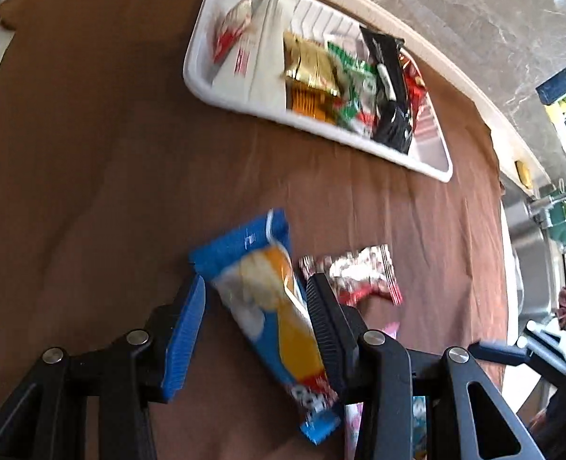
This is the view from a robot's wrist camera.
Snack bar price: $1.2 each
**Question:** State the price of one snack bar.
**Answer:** $1.2

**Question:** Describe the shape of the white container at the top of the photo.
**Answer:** It is roughly rectangular with rounded corners.

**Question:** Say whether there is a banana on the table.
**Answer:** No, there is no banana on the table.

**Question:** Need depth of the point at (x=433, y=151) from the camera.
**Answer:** About 11.4 inches.

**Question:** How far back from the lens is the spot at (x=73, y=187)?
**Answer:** About 5.1 inches.

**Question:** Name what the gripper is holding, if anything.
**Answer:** Nothing, it's open

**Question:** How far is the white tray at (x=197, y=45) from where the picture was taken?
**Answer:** About 6.4 inches.

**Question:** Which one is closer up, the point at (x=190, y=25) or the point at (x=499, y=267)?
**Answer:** The point at (x=190, y=25).

